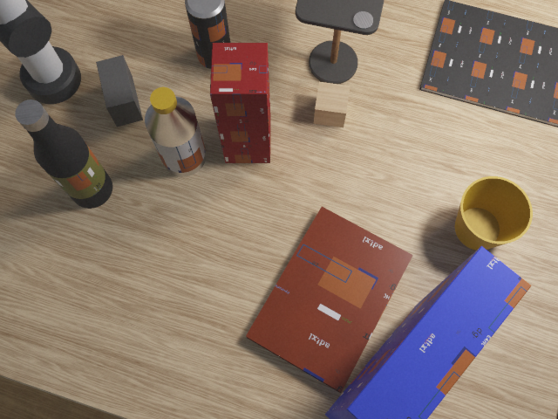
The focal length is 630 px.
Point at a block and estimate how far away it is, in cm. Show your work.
Pixel: (331, 104)
Opposite edges: (328, 125), (334, 84)
Size in pixels = √((334 − 328)² + (125 − 84)²) = 41 px
Physical size ≈ 6.0 cm
Distance = focal length × physical size / size in pixels = 630 × 6.0 / 41 = 92.2 cm
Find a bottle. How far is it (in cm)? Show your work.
Pixel: (175, 133)
Opposite edges: (153, 141), (197, 121)
Size in pixels = √((197 − 153)² + (141 − 121)²) = 48 px
Physical size ≈ 6.2 cm
Distance = focal length × physical size / size in pixels = 630 × 6.2 / 48 = 81.4 cm
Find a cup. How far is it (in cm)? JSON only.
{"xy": [493, 213], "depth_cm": 86.7}
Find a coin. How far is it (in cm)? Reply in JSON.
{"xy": [363, 20], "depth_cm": 77.4}
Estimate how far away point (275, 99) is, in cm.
93.4
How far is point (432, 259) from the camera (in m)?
0.85
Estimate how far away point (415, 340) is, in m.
0.53
